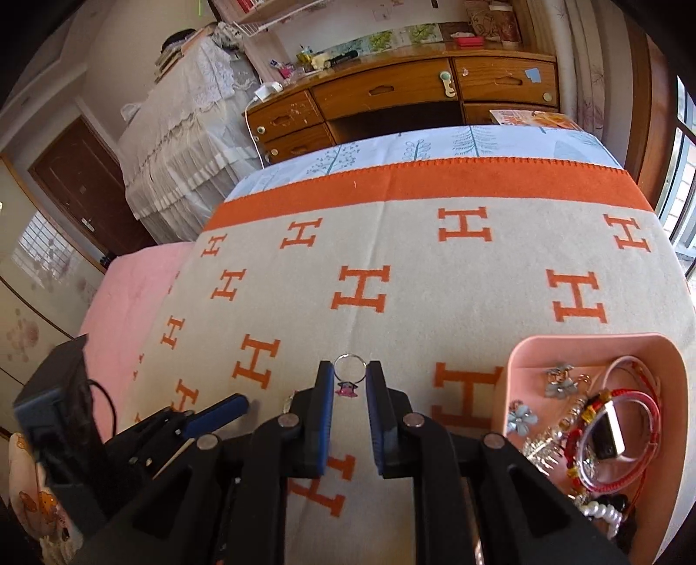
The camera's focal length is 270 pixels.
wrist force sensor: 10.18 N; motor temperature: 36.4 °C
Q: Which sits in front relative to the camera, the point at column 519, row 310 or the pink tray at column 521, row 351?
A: The pink tray at column 521, row 351.
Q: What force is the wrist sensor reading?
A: 10.18 N
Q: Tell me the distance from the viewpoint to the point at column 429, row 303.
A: About 7.4 inches from the camera.
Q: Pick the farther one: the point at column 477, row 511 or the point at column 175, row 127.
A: Looks like the point at column 175, row 127.
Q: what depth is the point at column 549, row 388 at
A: Its depth is about 4.5 inches.
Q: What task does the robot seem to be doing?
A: It seems to be moving a ring into or out of a container of jewelry.
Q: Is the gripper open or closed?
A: Mostly closed, with a narrow gap
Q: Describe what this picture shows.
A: A gripper with two dark jaws is at a small ring above a cream cloth with orange H shapes, beside a pink container of jewelry, in a room with a wooden desk and a covered pile of things behind.
